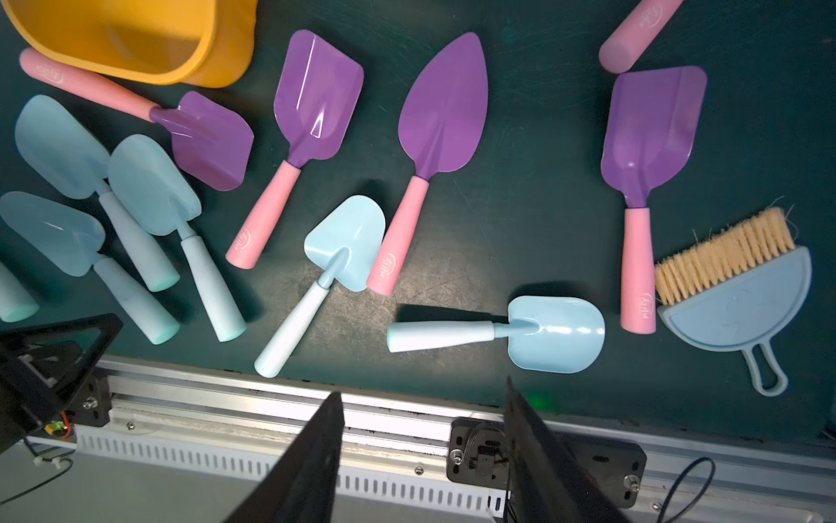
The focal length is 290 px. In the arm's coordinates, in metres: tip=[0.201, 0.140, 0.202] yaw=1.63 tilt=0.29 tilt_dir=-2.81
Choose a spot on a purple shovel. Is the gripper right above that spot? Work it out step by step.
Purple shovel: at (657, 99)
Where the gripper would land: (436, 265)
Offset right in the image ≈ 0.174 m
Offset up in the image ≈ 0.134 m
Image right, in the arm's axes = (cos(yaw), sin(yaw)) = (cos(1.63), sin(1.63)) = (-0.059, 0.998)
Image up, in the arm's axes = (-sin(yaw), cos(yaw)) = (-0.998, -0.059)
Move = offset right × image right + offset up × image up = 0.174 × (-0.059, 0.998) + 0.134 × (-0.998, -0.059) = (-0.144, 0.166) m
Goal = tip + move = (0.201, 0.140) + (-0.144, 0.166) = (0.057, 0.306) m
Distance to move = √((-0.144)² + 0.166²) = 0.220 m
Lined up (within 0.02 m)? 0.220 ≥ 0.02, so no
